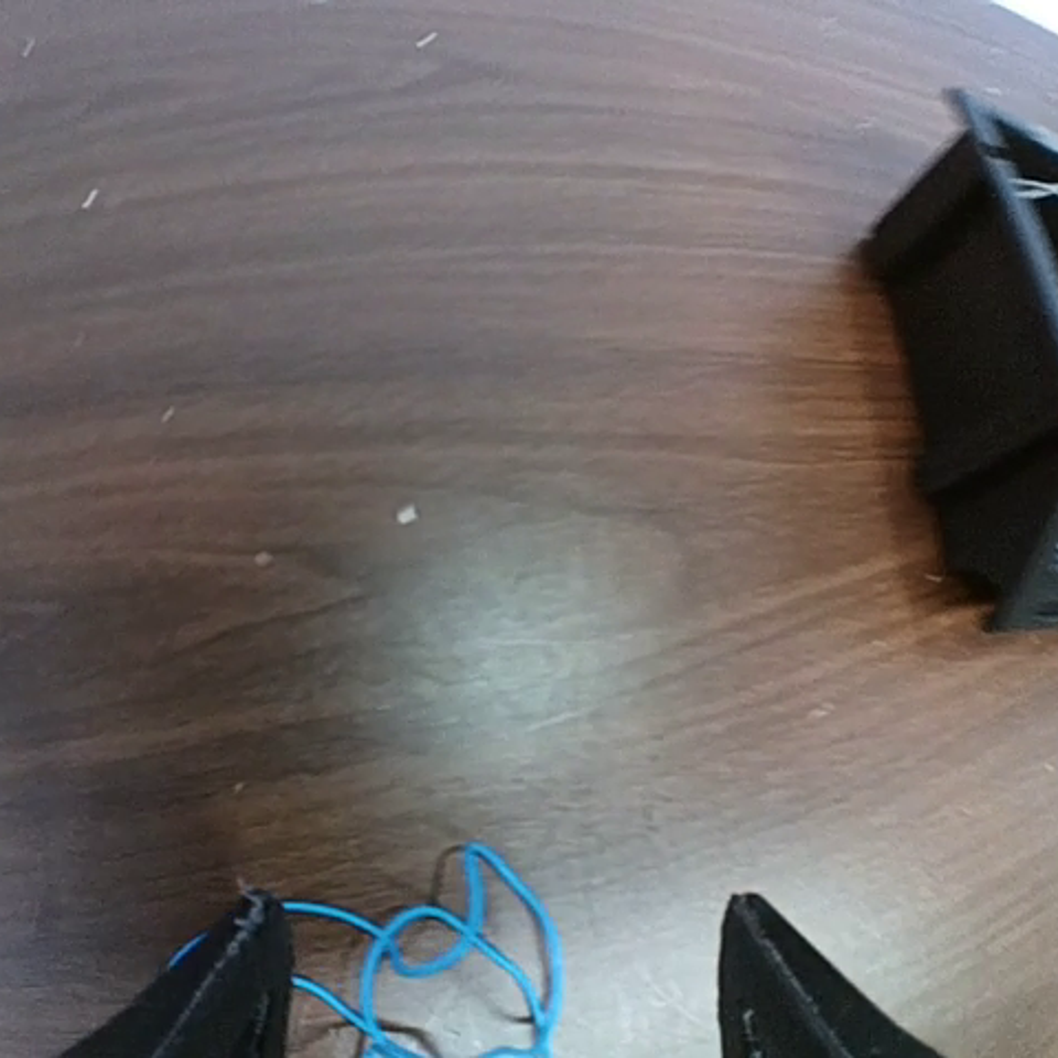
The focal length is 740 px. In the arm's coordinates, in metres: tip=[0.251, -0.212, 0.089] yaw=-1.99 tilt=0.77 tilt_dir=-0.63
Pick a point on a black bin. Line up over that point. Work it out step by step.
Black bin: pixel (979, 265)
Spot straight below the gripper: (437, 873)
Offset right in the picture ≈ 0.163 m
Offset up in the picture ≈ 0.173 m
Picture right, in the arm's axes = (cos(yaw), sin(yaw)) = (cos(-1.99), sin(-1.99)) = (-0.407, -0.913)
Picture up, in the arm's axes = (-sin(yaw), cos(yaw)) = (0.913, -0.407)
Move = offset right × picture right + offset up × picture up = 0.163 × (-0.407, -0.913) + 0.173 × (0.913, -0.407) = (0.092, -0.219) m
New position = tip + move = (0.251, -0.212) + (0.092, -0.219) = (0.343, -0.431) m
Distance to move = √(0.092² + (-0.219)²) = 0.238 m
Lined up already (within 0.02 m)? 0.238 ≥ 0.02, so no
